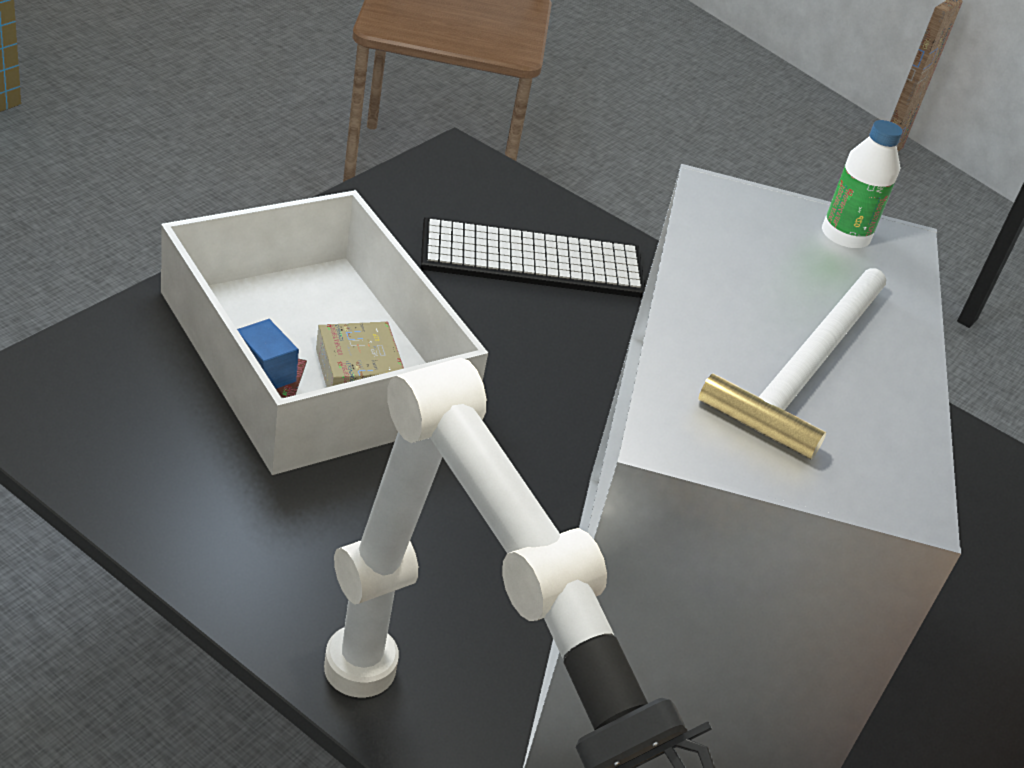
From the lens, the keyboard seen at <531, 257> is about 2.2m away.
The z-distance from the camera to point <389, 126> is 3.7m.
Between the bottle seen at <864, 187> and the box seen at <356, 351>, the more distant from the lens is the box.
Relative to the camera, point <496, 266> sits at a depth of 2.1m.
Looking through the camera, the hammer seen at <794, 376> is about 1.2m away.
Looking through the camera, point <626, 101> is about 4.0m away.
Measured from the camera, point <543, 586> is 1.1m away.
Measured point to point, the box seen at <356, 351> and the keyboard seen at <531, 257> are 0.4m apart.
